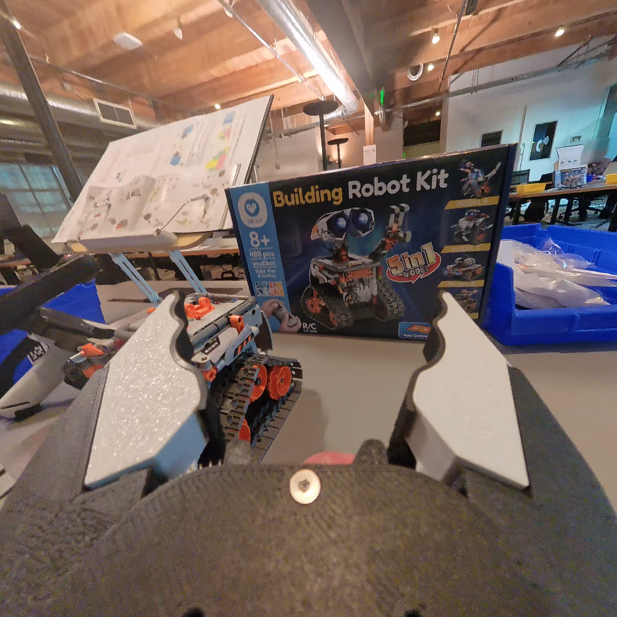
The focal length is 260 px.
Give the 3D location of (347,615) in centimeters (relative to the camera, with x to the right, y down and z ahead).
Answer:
(0.5, 4.3, 3.6)

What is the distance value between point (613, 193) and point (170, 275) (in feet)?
17.995

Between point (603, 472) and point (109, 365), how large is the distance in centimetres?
30.2

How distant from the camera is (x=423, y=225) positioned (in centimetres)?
28.9

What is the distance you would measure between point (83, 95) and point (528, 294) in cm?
678.0

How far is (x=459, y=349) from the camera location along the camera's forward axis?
88mm

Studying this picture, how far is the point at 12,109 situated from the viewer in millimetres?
3548

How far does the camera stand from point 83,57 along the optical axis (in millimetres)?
3608

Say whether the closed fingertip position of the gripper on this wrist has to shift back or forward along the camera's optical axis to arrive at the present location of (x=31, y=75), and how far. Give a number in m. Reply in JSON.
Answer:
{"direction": "forward", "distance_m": 0.690}

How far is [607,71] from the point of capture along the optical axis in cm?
462.2

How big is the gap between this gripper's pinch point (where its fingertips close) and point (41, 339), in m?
0.333

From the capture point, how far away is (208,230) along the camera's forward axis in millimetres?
383

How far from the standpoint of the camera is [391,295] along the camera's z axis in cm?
33.7

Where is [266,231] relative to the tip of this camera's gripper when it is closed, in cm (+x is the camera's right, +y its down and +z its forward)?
(-5.8, -9.0, 20.2)

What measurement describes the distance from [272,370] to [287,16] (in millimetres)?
3907

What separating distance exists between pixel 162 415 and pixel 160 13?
4.821 meters

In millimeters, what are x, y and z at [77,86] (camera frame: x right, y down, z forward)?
(-3832, -3683, 4290)

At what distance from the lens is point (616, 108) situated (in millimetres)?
4621

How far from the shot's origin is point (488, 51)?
4949 mm

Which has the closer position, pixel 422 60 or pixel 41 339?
pixel 41 339

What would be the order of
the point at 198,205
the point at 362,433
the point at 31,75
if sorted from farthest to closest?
1. the point at 31,75
2. the point at 198,205
3. the point at 362,433

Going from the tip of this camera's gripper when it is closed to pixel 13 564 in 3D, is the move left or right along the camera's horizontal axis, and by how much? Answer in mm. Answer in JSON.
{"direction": "left", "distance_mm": 49}

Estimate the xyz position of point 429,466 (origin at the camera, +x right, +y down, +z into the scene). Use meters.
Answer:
(0.031, 0.040, 0.066)

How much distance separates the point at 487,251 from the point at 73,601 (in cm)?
35.2

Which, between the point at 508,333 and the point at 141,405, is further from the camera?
the point at 508,333

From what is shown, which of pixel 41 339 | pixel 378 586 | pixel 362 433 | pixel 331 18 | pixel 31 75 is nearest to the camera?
pixel 378 586
